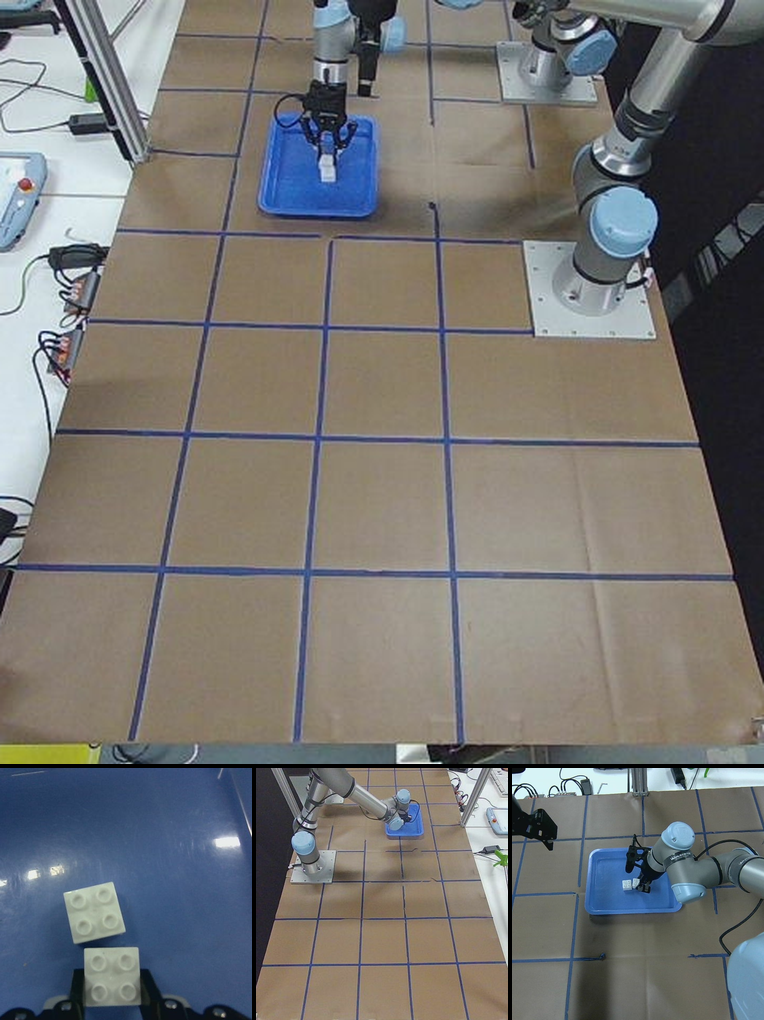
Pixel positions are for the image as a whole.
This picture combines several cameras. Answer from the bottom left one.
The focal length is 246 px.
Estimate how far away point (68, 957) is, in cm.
16.1
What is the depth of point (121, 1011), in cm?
15.3
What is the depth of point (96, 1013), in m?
0.153
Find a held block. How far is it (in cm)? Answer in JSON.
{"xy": [112, 977], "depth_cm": 14.1}
